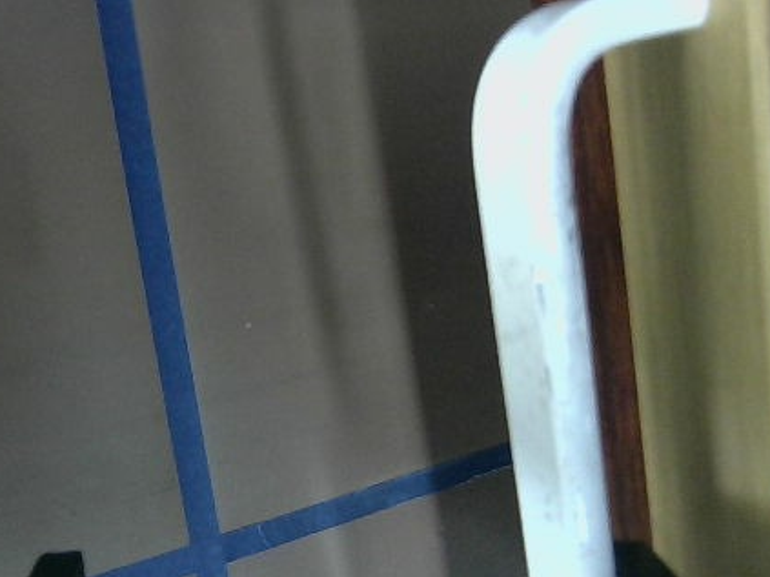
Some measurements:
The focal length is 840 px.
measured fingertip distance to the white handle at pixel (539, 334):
6.4 centimetres
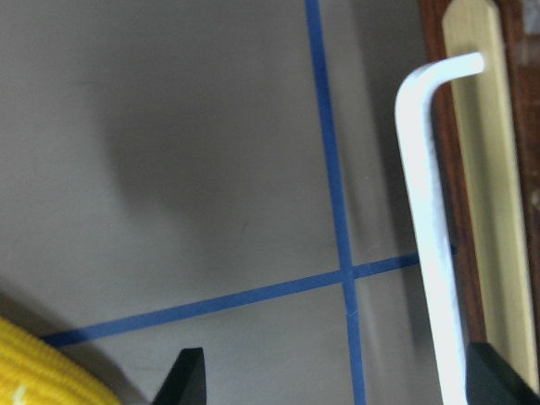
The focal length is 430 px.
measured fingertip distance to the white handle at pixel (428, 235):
6.0 centimetres
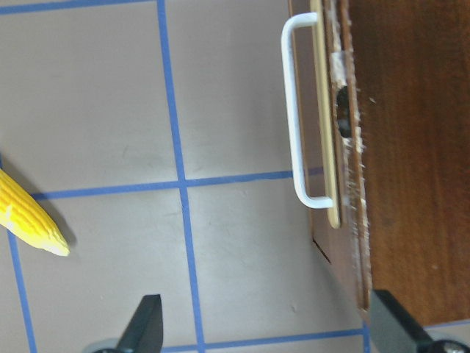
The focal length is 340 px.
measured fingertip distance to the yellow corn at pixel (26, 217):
38.3 centimetres
